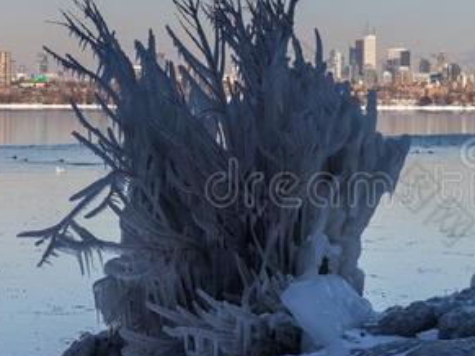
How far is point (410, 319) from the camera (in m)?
6.324
